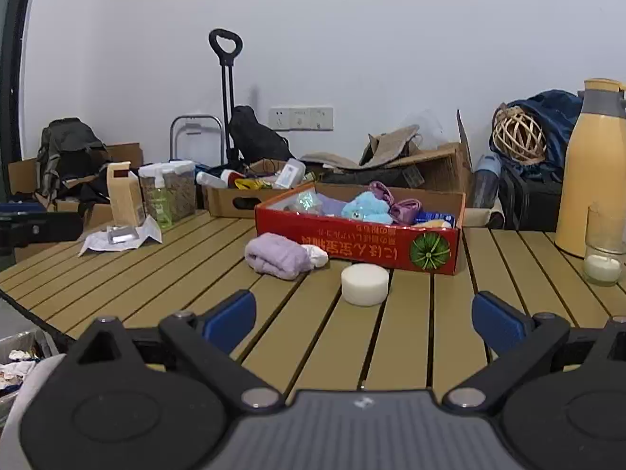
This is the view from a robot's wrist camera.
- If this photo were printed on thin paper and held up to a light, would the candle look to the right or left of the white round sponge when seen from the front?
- right
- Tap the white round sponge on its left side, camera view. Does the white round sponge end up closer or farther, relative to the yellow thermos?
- closer
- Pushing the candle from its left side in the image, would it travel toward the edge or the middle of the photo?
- the edge
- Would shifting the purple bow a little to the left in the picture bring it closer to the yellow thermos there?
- no
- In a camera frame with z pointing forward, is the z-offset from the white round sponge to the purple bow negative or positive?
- positive
